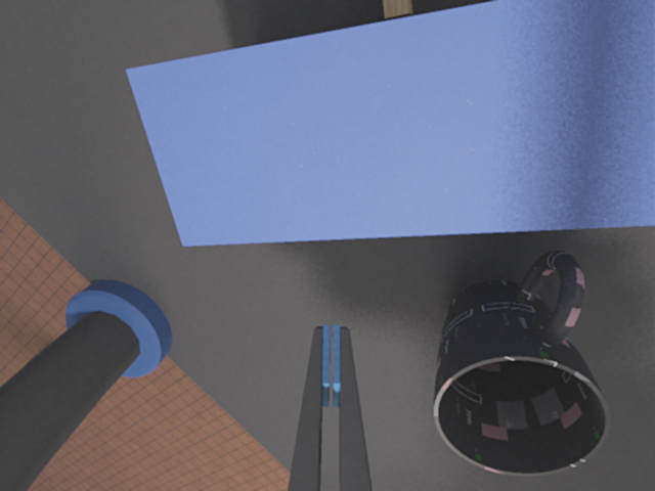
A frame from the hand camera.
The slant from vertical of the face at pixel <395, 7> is 90°.
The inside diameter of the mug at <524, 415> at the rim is 8 cm.
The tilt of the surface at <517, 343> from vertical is 1°.
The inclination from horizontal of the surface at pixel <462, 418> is 87°.
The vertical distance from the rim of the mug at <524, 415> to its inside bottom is 8 cm.
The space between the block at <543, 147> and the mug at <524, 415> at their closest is 5 cm.
